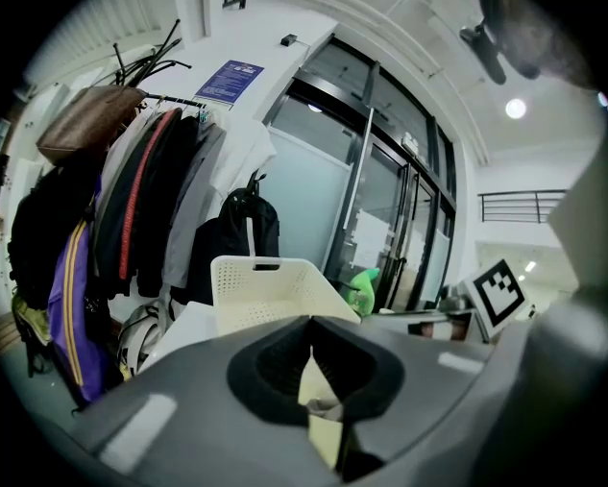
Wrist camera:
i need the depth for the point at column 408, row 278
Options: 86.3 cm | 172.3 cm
172.3 cm
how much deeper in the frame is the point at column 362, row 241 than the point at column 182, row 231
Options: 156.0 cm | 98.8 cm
98.8 cm
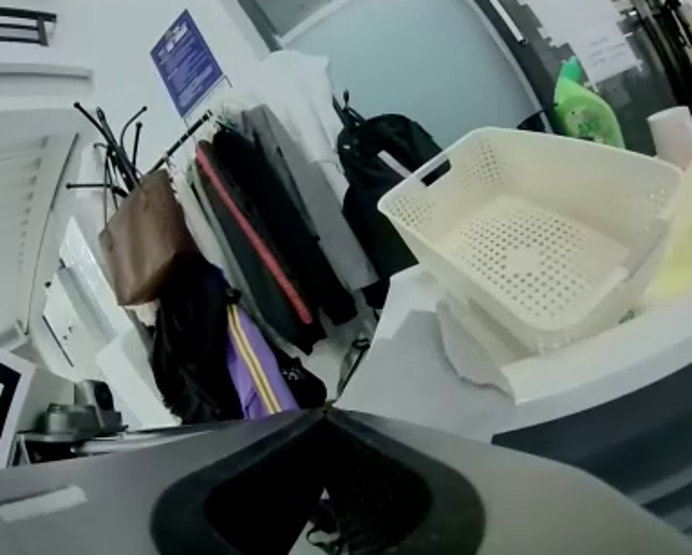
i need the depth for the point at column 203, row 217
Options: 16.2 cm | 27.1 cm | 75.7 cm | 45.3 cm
75.7 cm
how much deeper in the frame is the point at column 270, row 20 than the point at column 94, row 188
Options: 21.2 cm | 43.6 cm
43.6 cm
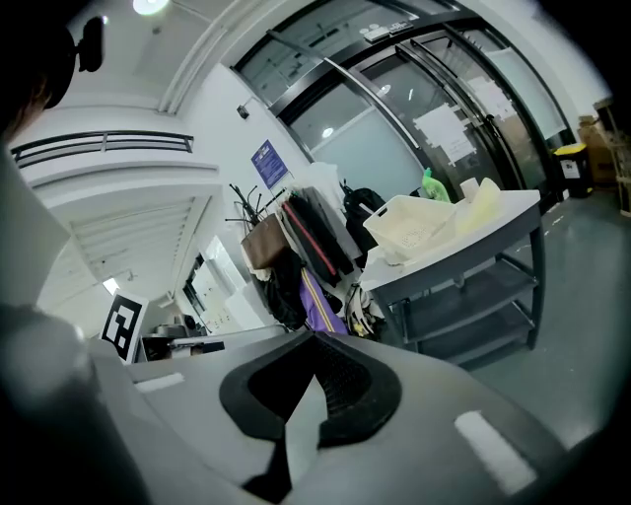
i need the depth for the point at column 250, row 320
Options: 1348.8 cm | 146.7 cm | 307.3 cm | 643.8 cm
146.7 cm
